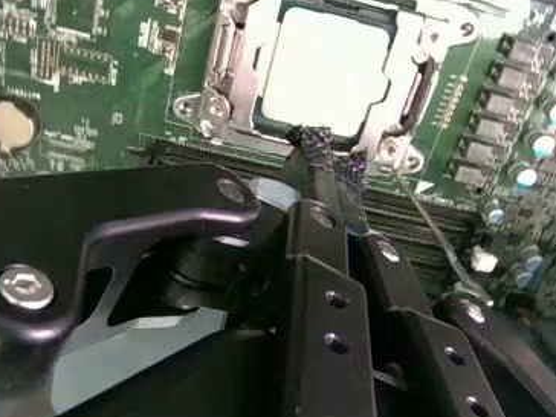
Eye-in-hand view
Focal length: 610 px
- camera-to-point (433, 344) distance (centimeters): 9
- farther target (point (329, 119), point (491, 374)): point (329, 119)
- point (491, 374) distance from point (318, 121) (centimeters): 14
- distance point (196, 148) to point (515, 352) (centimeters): 16
